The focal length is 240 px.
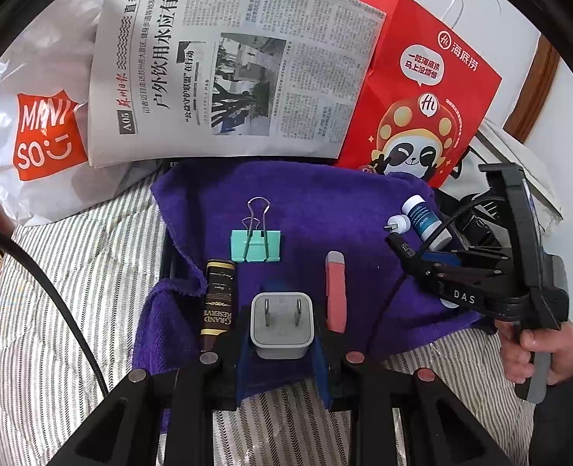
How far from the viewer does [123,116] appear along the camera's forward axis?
0.12 metres

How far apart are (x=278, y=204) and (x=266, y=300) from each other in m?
0.17

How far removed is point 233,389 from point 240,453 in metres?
0.10

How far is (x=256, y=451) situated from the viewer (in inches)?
4.21

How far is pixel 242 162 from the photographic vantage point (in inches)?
9.44

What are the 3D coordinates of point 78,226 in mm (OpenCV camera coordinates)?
(-225, -13, 185)

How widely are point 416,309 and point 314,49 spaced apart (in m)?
0.28

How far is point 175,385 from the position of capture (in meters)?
0.06

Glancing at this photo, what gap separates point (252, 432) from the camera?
0.12 m

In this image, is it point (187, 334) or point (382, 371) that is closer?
point (382, 371)

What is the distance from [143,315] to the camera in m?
0.12

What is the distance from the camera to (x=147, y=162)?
0.24m

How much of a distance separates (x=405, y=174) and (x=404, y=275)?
0.508ft

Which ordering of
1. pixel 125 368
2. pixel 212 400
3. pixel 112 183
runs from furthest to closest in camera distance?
pixel 112 183, pixel 125 368, pixel 212 400

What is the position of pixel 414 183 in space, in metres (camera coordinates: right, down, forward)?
(0.184, -0.075, 0.304)

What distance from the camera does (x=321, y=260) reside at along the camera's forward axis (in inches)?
8.62

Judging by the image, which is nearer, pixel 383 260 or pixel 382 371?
pixel 382 371

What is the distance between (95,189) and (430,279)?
33.6cm

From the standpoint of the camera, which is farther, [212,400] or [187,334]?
[187,334]

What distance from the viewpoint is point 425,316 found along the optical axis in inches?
7.95

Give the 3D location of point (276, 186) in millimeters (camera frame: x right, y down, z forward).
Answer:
(-11, -51, 258)

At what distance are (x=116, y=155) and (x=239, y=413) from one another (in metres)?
0.19

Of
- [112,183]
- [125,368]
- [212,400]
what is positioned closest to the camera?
[212,400]
